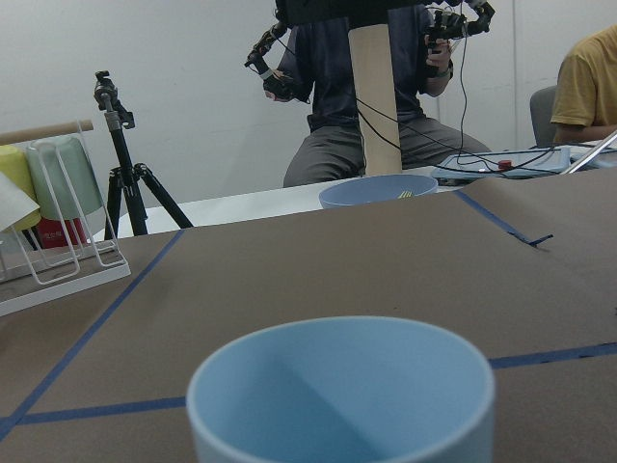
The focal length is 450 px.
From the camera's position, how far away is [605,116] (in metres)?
1.520

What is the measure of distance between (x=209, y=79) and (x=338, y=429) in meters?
2.409

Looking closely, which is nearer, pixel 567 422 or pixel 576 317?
pixel 567 422

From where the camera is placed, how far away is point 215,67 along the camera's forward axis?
2.341 meters

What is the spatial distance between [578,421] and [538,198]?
391mm

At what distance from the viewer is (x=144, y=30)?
226.8 centimetres

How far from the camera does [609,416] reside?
0.712 feet

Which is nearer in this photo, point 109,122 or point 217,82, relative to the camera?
point 109,122

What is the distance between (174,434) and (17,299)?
0.308 metres

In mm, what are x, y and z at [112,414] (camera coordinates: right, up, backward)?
(-122, -112, -277)

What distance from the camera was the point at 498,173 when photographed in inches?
38.80

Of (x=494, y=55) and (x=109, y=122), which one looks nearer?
(x=109, y=122)

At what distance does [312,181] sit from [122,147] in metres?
0.666

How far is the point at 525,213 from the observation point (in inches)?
19.91

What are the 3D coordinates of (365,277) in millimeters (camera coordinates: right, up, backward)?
(52, -40, -411)

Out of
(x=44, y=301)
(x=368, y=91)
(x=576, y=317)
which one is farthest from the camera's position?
(x=368, y=91)

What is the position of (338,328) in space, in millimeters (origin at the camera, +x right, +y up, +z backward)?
(13, -41, -194)

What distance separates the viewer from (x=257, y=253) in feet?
1.699

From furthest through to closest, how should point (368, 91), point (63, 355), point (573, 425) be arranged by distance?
point (368, 91) → point (63, 355) → point (573, 425)

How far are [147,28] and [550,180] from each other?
7.319 ft

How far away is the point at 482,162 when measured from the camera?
1092 millimetres

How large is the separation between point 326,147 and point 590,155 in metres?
0.748

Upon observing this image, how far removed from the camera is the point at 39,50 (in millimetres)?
2272
